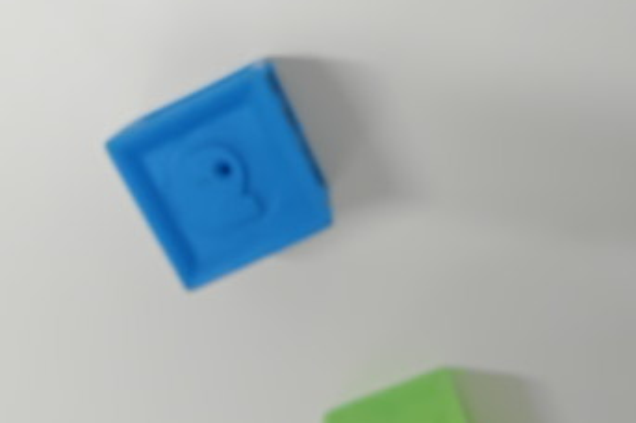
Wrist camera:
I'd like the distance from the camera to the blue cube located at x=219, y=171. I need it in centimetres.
29.5 centimetres.
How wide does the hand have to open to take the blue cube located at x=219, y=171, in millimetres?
55 millimetres.
